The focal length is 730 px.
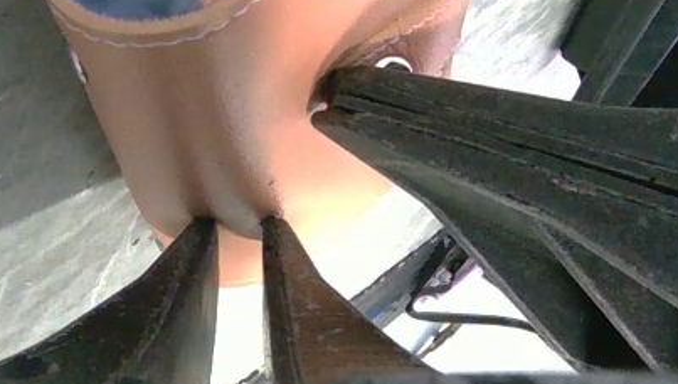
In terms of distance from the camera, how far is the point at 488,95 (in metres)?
0.112

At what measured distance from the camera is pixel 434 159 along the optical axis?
0.112m

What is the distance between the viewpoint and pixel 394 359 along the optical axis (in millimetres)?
81

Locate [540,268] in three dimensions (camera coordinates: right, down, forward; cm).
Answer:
(3.8, 1.4, 14.5)

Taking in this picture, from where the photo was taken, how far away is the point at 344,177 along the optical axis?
0.155 m

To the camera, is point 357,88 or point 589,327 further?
point 589,327

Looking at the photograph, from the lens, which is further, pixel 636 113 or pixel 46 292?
pixel 46 292

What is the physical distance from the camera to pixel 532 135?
0.109m

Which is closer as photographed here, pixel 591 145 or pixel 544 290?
pixel 591 145

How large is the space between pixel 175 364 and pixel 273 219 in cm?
5.3

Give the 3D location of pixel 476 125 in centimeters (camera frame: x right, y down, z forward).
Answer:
(2.1, -1.0, 11.2)

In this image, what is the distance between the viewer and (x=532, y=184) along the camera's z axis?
0.108 m

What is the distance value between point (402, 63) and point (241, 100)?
0.149 feet

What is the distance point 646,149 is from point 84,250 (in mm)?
112

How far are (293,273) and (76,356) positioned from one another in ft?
0.129

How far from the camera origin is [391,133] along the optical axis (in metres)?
0.114

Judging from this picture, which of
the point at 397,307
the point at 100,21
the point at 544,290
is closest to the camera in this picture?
the point at 100,21

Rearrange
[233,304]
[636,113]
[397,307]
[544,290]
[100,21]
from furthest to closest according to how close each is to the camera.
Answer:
[397,307] → [233,304] → [544,290] → [636,113] → [100,21]

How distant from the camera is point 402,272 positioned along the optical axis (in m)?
0.474

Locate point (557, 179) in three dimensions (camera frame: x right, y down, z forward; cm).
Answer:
(3.1, -0.2, 10.7)

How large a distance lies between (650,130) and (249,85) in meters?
0.056

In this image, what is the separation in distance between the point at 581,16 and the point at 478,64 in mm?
84

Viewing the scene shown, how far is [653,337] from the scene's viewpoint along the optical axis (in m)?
0.130
